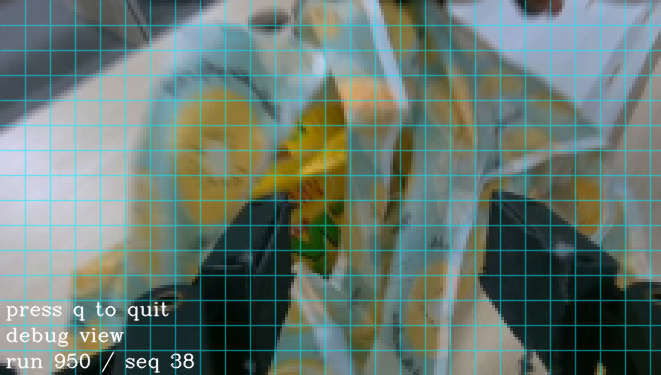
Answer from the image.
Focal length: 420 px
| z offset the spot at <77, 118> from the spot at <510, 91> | 15.8 cm |
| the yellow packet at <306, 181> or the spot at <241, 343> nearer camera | the spot at <241, 343> |
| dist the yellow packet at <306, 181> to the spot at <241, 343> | 12.2 cm |
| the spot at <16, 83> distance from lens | 165.8 cm |
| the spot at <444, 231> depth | 20.6 cm |
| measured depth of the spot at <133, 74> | 43.0 cm |
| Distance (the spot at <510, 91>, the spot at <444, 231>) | 9.5 cm |
